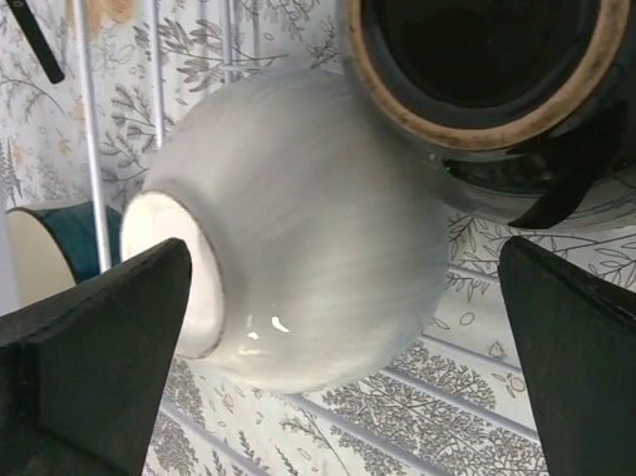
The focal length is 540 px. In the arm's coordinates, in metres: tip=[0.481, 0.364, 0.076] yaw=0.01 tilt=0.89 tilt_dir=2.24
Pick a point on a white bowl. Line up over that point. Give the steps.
White bowl: pixel (281, 187)
Where the gripper would land: (347, 246)
Error right in the picture: about -0.016 m
Error up in the picture: about 0.016 m
Picture right, in the arm's axes = (cos(yaw), sin(yaw)) = (cos(0.01), sin(0.01)) = (1.000, 0.010)
Picture up, in the arm's axes = (-sin(yaw), cos(yaw)) = (-0.010, 1.000)
Move = error right * picture right + error up * picture up = -0.016 * (1.000, 0.010) + 0.016 * (-0.010, 1.000) = (-0.016, 0.016) m
Goal = tip + move = (0.481, 0.364) + (-0.016, 0.016) = (0.465, 0.380) m
Distance to move = sqrt((-0.016)^2 + 0.016^2) = 0.023 m
Already lined up (within 0.02 m)? 0.023 >= 0.02, so no
